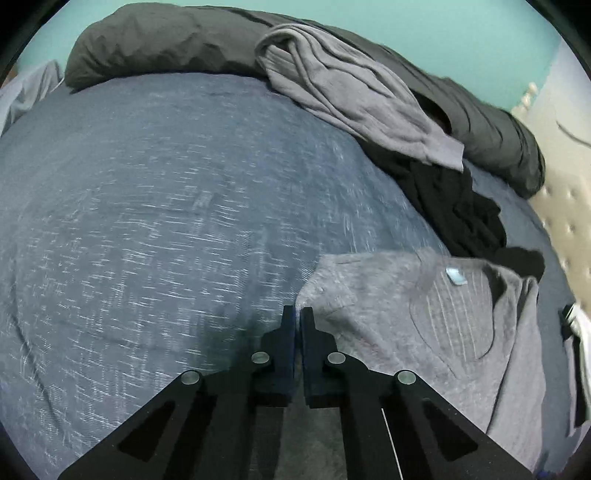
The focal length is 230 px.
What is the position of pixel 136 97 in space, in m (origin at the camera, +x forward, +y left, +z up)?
(0.260, 0.287, 0.276)

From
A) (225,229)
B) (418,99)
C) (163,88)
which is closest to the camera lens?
(225,229)

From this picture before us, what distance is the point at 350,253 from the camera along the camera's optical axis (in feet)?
0.643

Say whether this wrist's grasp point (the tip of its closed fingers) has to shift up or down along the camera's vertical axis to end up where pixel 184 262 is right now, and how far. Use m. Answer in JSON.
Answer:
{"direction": "up", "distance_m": 0.026}

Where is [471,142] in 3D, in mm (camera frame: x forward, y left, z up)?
(484, -542, 333)

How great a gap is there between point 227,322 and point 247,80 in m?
0.464

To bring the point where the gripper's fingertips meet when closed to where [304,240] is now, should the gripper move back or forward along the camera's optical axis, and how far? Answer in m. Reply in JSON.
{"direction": "forward", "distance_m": 0.057}

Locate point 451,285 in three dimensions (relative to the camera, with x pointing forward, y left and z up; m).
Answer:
(0.201, -0.167, -0.038)

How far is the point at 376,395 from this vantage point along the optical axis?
0.181 feet

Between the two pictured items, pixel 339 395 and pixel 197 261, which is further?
pixel 197 261

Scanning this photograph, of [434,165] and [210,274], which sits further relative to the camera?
[434,165]

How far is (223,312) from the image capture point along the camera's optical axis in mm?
135

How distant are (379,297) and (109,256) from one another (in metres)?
0.206

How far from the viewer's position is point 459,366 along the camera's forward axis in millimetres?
147

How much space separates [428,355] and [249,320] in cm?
14.2

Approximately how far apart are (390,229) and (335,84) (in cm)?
30.2

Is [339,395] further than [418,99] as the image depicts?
No

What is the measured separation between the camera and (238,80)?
1.173 ft

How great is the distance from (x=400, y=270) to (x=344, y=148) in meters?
0.219

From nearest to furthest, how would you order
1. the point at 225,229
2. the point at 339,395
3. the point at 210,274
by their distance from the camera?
the point at 339,395
the point at 210,274
the point at 225,229

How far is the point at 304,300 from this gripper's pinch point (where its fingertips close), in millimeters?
19

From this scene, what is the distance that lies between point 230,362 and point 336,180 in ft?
0.714

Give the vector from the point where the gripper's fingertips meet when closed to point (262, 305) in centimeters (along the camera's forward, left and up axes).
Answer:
(1.6, 2.2, -0.2)

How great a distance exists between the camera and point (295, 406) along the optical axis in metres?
0.110

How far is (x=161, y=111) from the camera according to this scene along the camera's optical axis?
24.6 cm

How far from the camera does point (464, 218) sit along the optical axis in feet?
0.850

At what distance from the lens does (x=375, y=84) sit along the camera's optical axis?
33.9 cm
